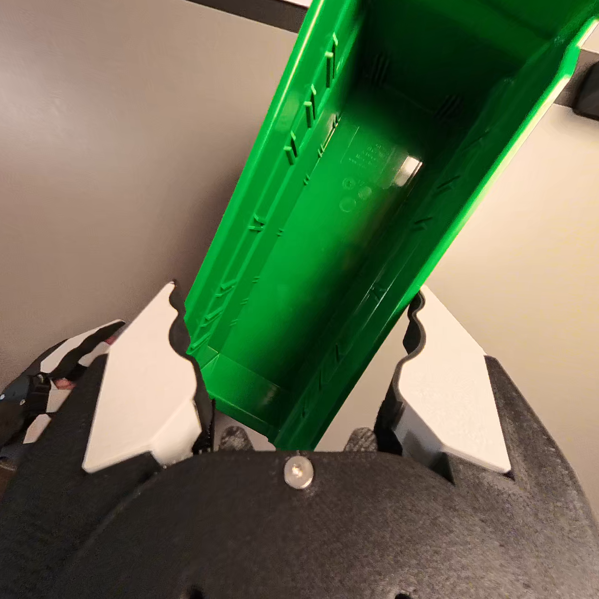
Q1. Point (64, 148) or point (83, 419), which one's closer?
A1. point (83, 419)

Q2. Not the pixel distance, the real one: how far is point (240, 259) from point (323, 158) (m)?
A2. 0.107

Q3. What's the camera depth reading for point (444, 178) (m)?
A3. 0.147

Q4. Camera-to-point (323, 158) range (m)?
A4. 0.194

Q5. How far off is point (197, 382) from whoever took this picture (m)?
A5. 0.072

Q6. For this image, determine the depth of point (240, 259). Give it in m.
A6. 0.158

Q7. Tell me how far into the scene point (293, 340) sits, measured from the camera. Give it in m.
A7. 0.233

